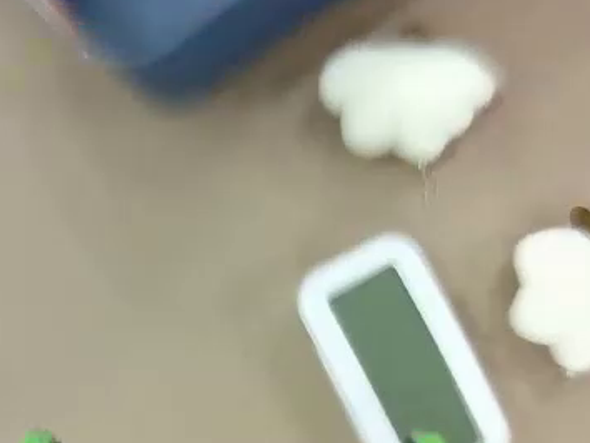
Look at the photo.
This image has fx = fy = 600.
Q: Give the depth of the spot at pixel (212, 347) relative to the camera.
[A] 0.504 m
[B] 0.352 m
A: B
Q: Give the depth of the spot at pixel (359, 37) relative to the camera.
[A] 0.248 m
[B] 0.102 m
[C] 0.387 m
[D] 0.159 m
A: C
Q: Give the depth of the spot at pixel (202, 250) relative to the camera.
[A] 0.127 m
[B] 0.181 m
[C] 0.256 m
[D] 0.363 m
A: D
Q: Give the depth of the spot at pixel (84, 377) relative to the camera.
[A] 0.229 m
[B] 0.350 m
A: B
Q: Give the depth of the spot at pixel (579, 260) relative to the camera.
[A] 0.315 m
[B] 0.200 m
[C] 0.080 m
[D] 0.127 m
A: A
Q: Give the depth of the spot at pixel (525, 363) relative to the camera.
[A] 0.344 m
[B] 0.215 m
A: A
